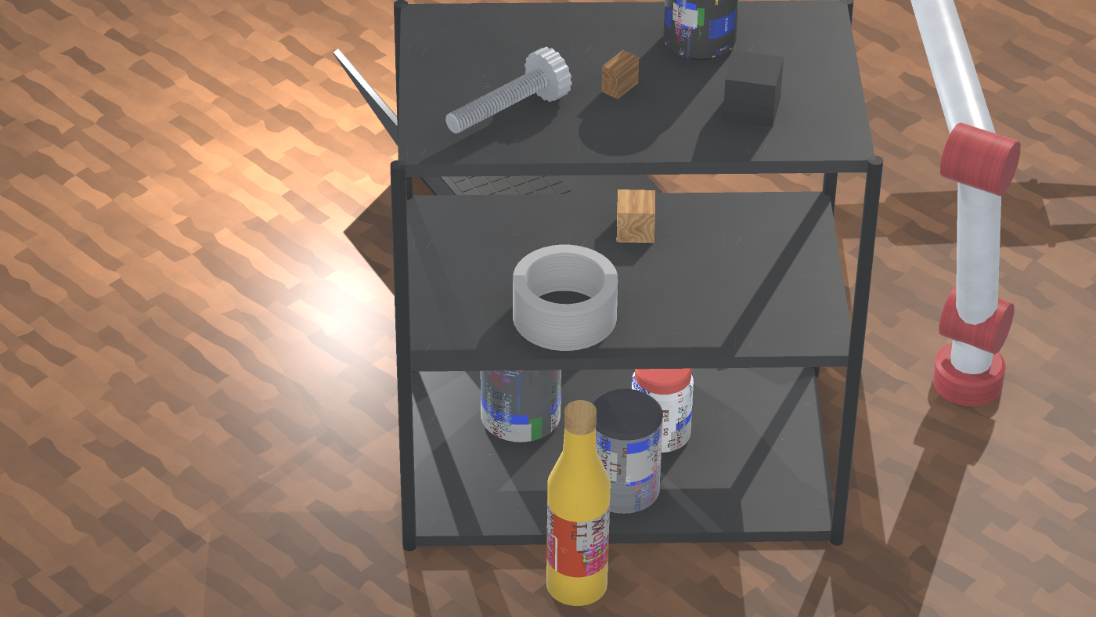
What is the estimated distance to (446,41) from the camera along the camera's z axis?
9.072 feet

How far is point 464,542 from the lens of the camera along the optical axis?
2.934 metres

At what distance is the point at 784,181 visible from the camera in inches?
133.36

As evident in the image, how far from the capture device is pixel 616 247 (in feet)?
9.531

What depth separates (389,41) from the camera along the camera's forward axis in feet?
11.774

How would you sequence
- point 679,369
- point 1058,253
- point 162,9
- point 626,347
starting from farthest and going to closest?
point 162,9 → point 1058,253 → point 679,369 → point 626,347

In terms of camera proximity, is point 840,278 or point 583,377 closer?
point 840,278

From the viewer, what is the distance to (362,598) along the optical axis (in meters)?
2.880

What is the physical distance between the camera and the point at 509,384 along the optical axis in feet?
9.755

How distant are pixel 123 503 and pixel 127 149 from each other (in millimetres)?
587

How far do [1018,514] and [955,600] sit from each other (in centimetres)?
14.2

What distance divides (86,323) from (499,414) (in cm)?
49.3

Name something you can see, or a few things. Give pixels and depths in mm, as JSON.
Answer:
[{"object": "can", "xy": [629, 447], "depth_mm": 2888}, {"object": "block", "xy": [636, 216], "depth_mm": 2889}]

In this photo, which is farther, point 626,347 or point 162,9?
point 162,9

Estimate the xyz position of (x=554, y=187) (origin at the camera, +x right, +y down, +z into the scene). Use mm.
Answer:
(8, -138, 3354)

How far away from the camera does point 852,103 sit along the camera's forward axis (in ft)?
8.849

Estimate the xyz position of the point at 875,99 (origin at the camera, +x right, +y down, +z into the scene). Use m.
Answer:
(0.390, -0.249, 3.509)

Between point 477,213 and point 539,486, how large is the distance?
11.22 inches
